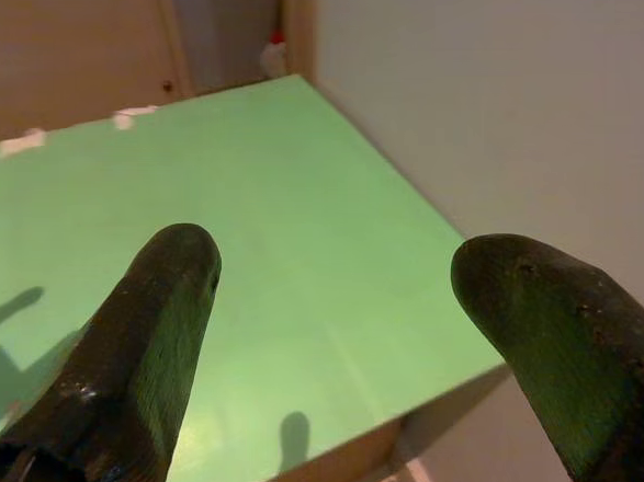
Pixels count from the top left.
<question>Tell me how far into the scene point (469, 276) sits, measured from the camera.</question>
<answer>about 9.8 cm</answer>
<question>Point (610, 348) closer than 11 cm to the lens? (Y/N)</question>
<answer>Y</answer>
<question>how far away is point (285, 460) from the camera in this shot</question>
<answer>about 24.1 cm</answer>
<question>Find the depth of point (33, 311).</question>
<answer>about 30.3 cm</answer>
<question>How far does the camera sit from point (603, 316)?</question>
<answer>about 6.6 cm</answer>
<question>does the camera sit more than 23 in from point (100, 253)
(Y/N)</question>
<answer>N</answer>
